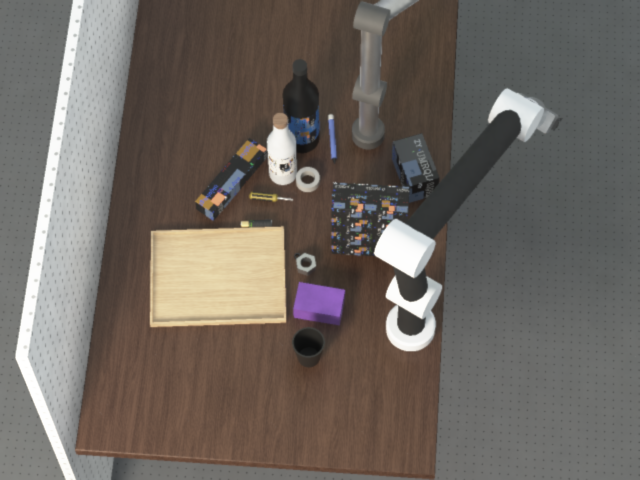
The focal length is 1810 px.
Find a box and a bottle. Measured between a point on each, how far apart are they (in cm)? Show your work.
Box: at (415, 166), depth ≈ 382.7 cm
Bottle: at (282, 151), depth ≈ 377.0 cm
Difference across the image ≈ 28.2 cm
Depth difference = 382.7 - 377.0 = 5.7 cm
Distance = √(difference across the image² + depth difference²) = √(28.2² + 5.7²) = 28.8 cm
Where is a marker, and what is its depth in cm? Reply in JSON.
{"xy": [332, 138], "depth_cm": 393.5}
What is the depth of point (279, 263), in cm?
381.2
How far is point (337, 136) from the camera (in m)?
3.950
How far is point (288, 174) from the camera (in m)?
3.862
